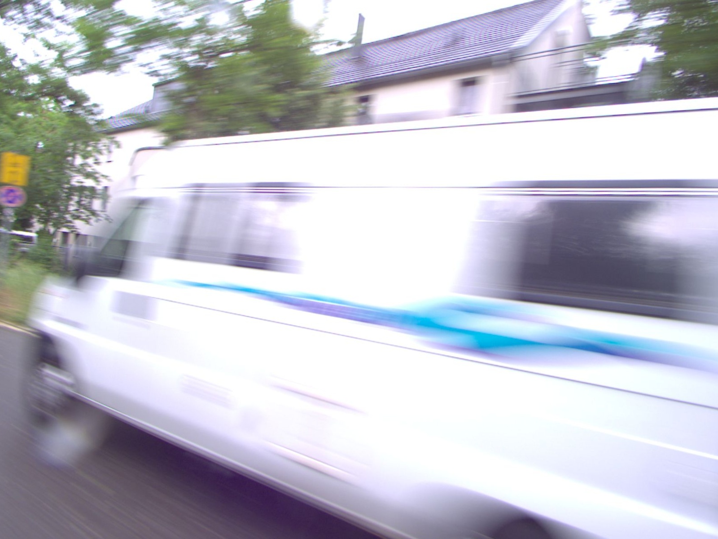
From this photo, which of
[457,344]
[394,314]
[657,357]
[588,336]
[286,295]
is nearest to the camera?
[657,357]

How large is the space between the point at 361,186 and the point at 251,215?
2.61ft

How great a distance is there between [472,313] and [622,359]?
0.58m

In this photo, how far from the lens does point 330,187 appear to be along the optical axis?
8.31ft

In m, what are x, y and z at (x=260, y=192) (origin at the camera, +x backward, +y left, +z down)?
(-2.70, 0.61, -0.45)

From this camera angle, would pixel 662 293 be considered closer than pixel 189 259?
No

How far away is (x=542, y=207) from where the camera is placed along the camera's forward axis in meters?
2.00

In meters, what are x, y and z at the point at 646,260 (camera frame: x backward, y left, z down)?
(-3.31, -2.06, -0.06)

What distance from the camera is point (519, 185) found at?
6.58 feet

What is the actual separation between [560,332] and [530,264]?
1.92 metres

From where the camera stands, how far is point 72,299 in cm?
344

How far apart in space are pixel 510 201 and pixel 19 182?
10.4m

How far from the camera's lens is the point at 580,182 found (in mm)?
1974

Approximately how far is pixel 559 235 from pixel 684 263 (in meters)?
0.82

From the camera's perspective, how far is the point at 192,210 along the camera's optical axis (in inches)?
119

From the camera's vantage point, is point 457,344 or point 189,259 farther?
point 189,259

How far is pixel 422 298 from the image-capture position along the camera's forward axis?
7.02ft

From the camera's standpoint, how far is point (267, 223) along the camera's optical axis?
8.91ft

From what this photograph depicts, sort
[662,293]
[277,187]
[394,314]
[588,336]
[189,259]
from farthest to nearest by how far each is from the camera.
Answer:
[662,293]
[189,259]
[277,187]
[394,314]
[588,336]

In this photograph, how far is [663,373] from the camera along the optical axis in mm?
1683

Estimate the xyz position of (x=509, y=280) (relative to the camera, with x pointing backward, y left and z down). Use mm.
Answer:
(-3731, -1228, 88)

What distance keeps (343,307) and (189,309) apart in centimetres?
112

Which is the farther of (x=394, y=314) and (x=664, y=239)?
(x=664, y=239)
